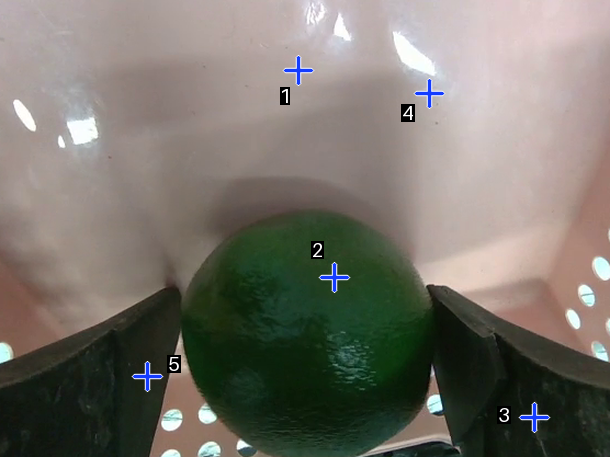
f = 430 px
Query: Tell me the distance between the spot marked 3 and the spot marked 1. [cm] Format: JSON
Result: {"answer_cm": 8.8}
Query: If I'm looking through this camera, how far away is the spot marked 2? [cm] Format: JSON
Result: {"answer_cm": 10.8}
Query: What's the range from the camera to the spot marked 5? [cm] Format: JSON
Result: {"answer_cm": 11.8}
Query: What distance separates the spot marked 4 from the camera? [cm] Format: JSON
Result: {"answer_cm": 11.3}
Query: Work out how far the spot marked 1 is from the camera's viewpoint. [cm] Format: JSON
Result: {"answer_cm": 10.5}
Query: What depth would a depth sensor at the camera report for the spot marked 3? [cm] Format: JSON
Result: {"answer_cm": 7.3}
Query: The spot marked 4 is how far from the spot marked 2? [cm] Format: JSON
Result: {"answer_cm": 5.4}
